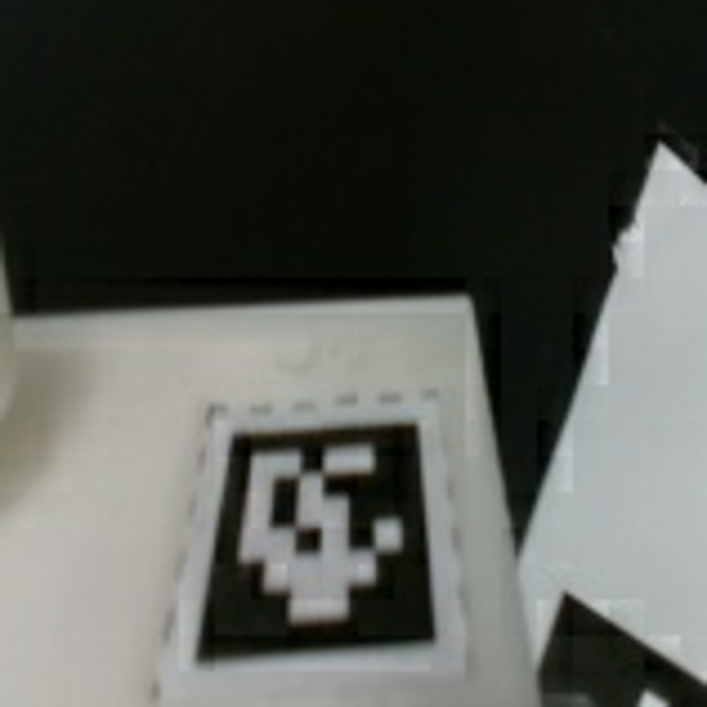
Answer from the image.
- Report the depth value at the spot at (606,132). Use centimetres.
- 12.2 cm
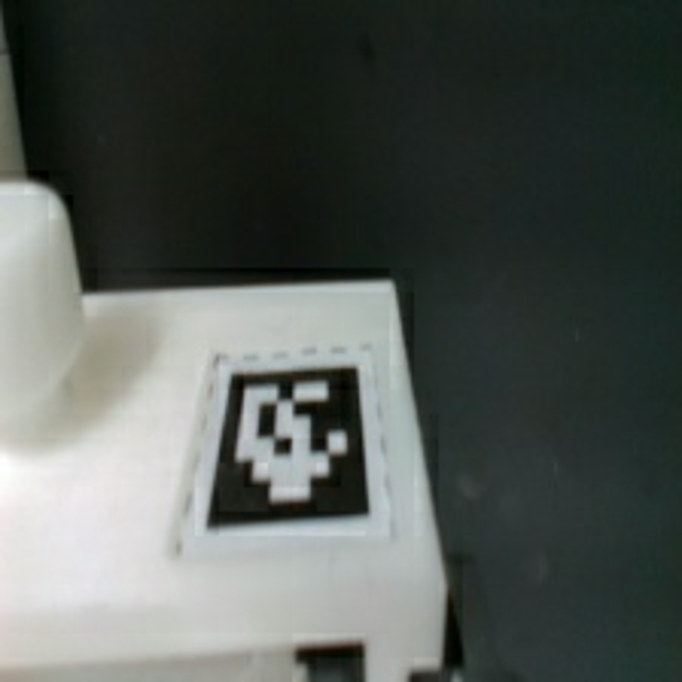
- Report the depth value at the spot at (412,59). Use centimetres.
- 13.2 cm
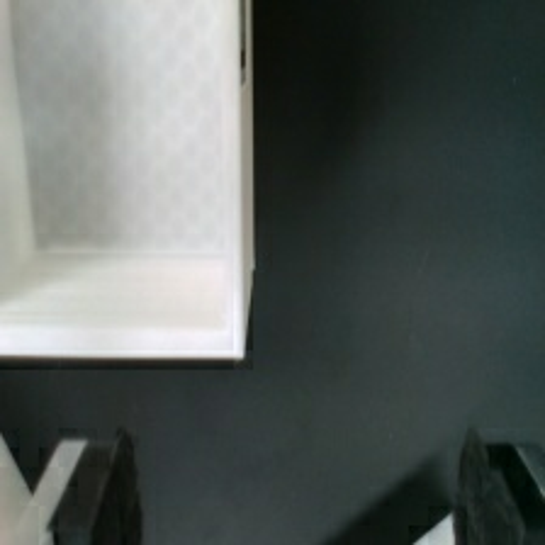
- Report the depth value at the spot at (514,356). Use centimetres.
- 15.1 cm
